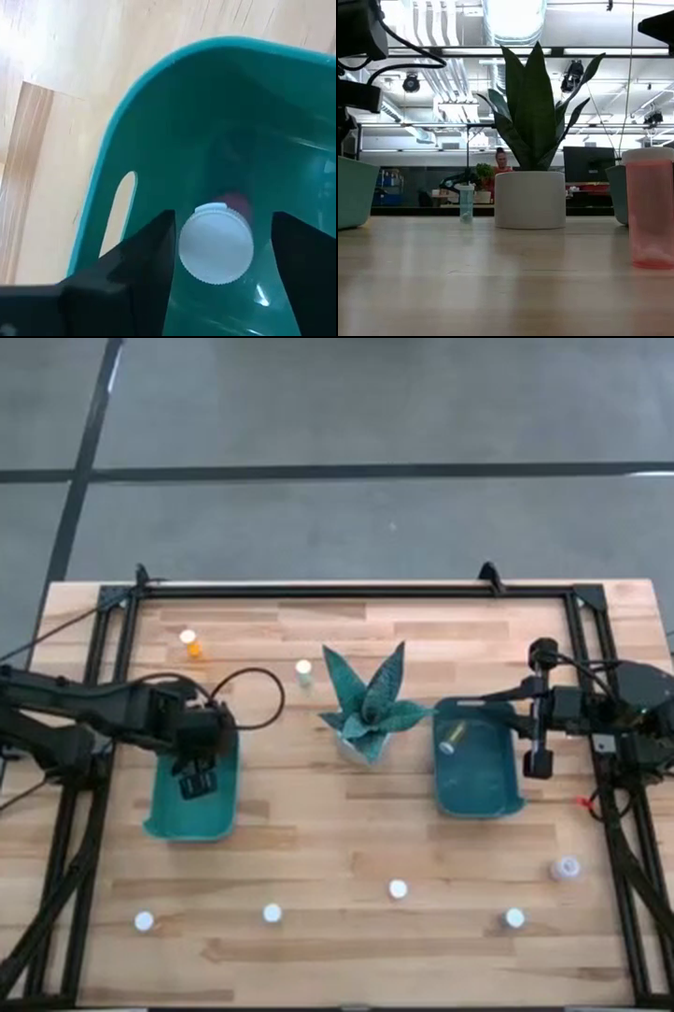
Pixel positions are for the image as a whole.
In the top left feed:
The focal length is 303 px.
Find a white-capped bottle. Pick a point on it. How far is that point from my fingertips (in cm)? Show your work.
Where the fingertips would meet: at (225, 223), depth ~ 11.0 cm
White-capped bottle: at (215, 245), depth ~ 10.3 cm
Ahead = object depth - fingertip depth = 10.3 - 11.0 = -0.7 cm
Right of the fingertips ~ -0.4 cm
Down from the fingertips ~ 0.6 cm
Distance = sqrt(ahead**2 + right**2 + down**2) = sqrt((-0.7)**2 + (-0.4)**2 + 0.6**2) = 1.0 cm
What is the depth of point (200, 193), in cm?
16.5
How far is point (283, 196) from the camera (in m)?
0.16
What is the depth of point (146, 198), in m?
0.13
